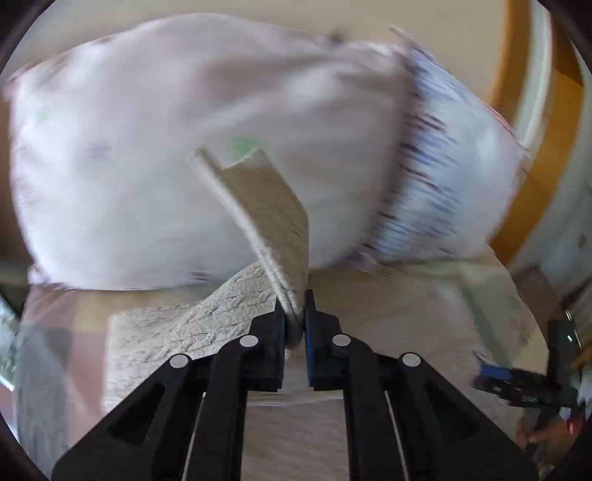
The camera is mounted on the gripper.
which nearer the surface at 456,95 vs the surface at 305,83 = The surface at 305,83
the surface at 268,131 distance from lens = 181 millimetres
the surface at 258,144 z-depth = 187 millimetres
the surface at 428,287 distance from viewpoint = 380 millimetres
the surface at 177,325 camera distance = 230 millimetres
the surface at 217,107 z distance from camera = 155 millimetres
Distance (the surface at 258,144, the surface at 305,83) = 70 millimetres
